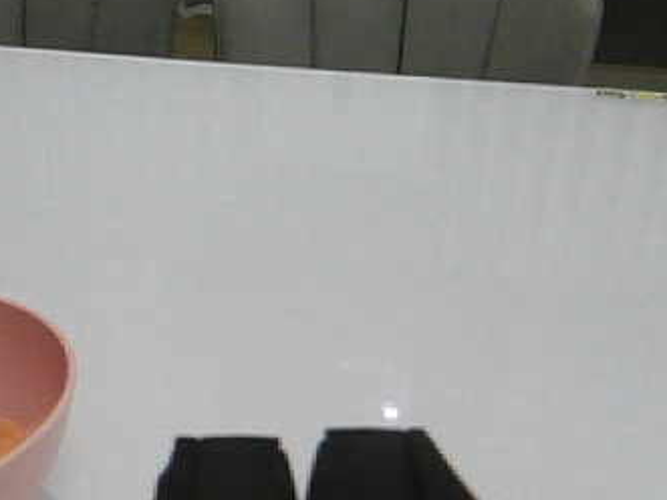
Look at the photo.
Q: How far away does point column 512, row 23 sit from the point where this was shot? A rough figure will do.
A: 118 centimetres
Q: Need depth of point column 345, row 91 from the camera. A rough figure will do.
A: 83 centimetres
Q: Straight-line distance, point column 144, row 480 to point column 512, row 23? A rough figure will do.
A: 92 centimetres
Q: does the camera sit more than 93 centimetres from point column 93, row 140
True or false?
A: false
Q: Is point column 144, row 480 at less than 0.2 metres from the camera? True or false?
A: false
